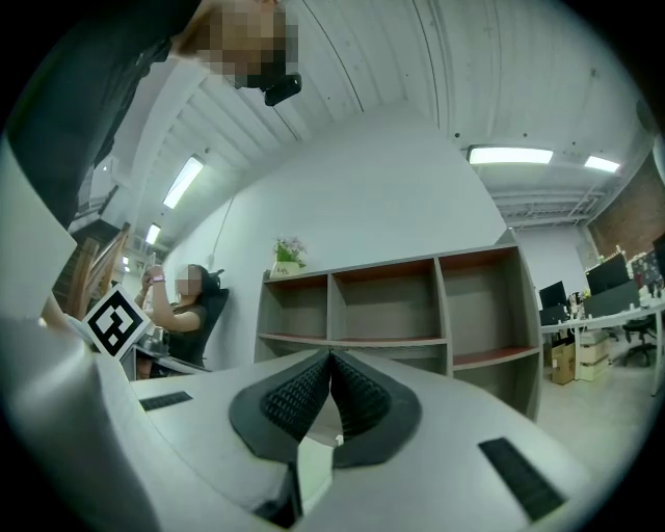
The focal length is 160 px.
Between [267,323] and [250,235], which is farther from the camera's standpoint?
[250,235]

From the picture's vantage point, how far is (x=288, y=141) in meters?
1.47

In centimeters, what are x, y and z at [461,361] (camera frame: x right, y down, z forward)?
(32.2, 23.3, 29.5)

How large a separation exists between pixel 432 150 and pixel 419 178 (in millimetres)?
263

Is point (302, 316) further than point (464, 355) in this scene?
Yes

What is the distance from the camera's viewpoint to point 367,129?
0.96 metres

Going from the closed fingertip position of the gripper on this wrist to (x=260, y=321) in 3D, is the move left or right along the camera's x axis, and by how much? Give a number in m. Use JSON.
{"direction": "left", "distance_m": 0.280}

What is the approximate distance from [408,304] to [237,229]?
4.460ft

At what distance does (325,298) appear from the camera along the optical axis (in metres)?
0.62

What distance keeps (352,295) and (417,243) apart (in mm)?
311

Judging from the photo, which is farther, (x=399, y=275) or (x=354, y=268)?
(x=399, y=275)

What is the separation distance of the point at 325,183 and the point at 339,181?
94 mm

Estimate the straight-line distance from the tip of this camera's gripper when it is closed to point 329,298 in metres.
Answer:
0.36

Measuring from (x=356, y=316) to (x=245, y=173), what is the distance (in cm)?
224.3

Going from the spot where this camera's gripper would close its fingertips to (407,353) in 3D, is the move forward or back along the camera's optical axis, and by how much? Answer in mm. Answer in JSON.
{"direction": "forward", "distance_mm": 313}

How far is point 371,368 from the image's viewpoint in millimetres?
77

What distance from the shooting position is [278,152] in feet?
4.89

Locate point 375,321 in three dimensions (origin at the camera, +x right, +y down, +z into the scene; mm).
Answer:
(142, 181, 508)

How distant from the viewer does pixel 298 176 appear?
1.07 meters

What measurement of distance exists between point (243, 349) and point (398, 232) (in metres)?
0.95

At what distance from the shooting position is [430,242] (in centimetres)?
52.0

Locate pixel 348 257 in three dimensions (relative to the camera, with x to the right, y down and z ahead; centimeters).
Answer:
(6.1, -4.7, 64.5)

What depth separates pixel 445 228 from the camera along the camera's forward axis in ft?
1.68

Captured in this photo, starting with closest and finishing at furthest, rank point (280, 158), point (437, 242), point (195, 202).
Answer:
point (437, 242)
point (280, 158)
point (195, 202)

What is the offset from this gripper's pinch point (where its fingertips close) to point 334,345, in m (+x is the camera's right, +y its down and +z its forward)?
(0.008, 0.161, 0.303)

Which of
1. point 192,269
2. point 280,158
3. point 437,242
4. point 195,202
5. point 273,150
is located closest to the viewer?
point 437,242

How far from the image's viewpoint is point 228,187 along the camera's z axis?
6.028 ft
